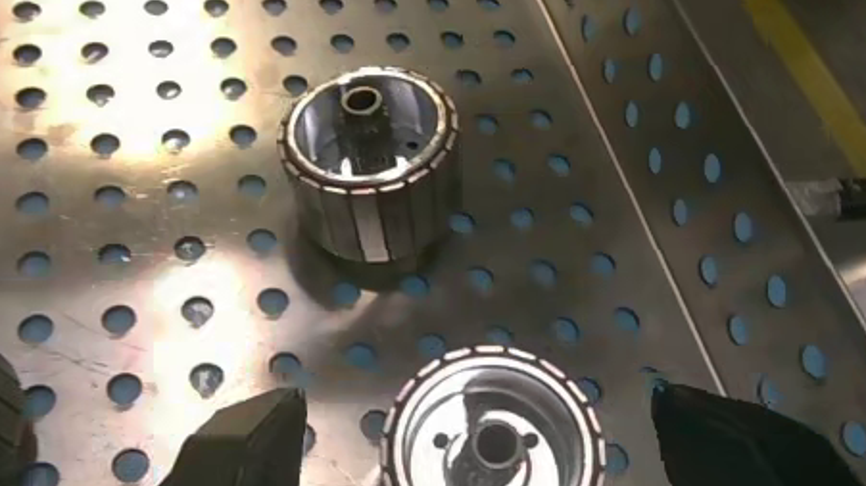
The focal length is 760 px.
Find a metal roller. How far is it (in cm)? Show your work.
Location: (371, 135)
Edges: (368, 68), (368, 262)
Span in pixels = 262 - 68 = 194 px
True span ≈ 4.0 cm
Depth = focal length × true span / span in pixels = 760 × 4.0 / 194 = 15.7 cm
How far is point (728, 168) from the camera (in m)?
0.153
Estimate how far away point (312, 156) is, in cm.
15.1
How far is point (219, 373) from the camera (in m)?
0.144
